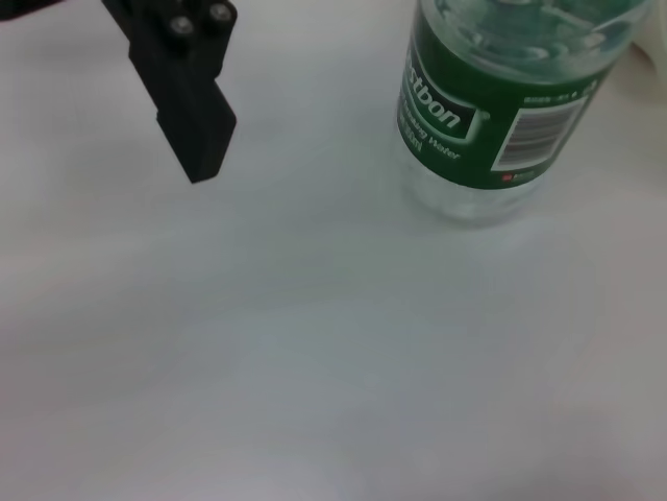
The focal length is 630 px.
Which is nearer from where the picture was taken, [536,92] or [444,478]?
[536,92]

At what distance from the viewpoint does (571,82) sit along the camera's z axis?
16.3 centimetres

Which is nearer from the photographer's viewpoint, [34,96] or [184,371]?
[184,371]

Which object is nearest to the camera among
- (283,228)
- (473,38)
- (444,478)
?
(473,38)

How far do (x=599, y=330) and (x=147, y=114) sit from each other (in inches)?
7.28

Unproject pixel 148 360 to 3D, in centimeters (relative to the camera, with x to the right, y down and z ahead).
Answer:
(-6.3, 3.5, 20.7)

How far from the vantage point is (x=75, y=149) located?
0.239 metres

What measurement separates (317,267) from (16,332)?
0.101 metres

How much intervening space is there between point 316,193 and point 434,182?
0.152 ft

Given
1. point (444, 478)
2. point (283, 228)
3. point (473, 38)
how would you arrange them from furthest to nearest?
point (283, 228) → point (444, 478) → point (473, 38)

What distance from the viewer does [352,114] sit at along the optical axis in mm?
252

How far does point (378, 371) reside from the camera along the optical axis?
0.685 ft

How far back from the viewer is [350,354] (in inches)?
8.30

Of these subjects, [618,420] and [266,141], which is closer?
[618,420]

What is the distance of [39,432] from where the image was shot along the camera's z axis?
0.196 m

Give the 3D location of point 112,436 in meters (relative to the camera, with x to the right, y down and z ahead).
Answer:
(-0.070, 0.057, 0.196)

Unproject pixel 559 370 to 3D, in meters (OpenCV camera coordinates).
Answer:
(0.073, 0.039, 0.212)

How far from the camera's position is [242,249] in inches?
8.85

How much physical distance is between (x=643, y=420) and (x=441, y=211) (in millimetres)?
95

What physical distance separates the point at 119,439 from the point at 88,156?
0.106 meters

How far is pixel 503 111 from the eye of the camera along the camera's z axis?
17.2 cm

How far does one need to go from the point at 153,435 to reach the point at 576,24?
0.165m

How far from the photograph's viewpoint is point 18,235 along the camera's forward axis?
223 millimetres
